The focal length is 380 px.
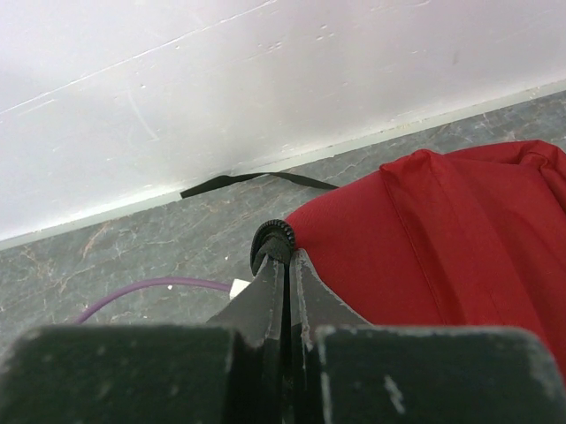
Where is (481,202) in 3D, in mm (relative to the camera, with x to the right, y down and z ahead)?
(206, -10, 390)

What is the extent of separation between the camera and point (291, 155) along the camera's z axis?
1.952 ft

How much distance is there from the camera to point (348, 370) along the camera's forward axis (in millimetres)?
32

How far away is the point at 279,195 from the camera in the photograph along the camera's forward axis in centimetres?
57.1

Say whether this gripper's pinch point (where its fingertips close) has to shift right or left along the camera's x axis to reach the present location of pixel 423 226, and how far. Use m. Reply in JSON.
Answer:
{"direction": "right", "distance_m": 0.147}

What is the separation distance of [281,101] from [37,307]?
21.18 inches

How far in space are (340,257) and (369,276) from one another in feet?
0.13

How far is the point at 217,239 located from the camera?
1.893 feet

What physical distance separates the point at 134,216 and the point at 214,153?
19.2 centimetres

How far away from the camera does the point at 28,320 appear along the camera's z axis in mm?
649

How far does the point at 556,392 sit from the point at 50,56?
1.733 ft

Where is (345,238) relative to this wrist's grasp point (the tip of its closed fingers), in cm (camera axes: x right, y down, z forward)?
(6.9, 1.2, 28.3)

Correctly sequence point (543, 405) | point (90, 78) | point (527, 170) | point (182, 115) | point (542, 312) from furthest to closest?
point (182, 115), point (90, 78), point (527, 170), point (542, 312), point (543, 405)

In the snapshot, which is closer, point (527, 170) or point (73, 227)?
point (527, 170)

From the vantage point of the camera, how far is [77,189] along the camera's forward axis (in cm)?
65.8

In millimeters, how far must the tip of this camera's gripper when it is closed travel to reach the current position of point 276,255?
17

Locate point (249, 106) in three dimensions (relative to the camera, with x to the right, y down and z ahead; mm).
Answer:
(-44, -142, 514)

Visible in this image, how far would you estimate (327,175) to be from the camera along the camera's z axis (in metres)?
0.56

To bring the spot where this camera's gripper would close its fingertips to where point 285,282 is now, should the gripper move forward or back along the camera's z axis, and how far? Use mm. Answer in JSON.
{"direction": "back", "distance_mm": 42}

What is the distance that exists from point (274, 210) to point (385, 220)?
0.617 feet

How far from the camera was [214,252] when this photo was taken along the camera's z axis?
0.57m

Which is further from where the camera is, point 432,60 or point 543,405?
point 432,60

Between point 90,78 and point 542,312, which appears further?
point 90,78

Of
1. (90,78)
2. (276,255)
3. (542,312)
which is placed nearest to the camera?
(276,255)

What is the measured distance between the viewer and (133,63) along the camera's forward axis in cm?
44.8

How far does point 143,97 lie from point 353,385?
0.52 meters

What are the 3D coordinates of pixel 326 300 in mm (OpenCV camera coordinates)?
(11, 22, 92)
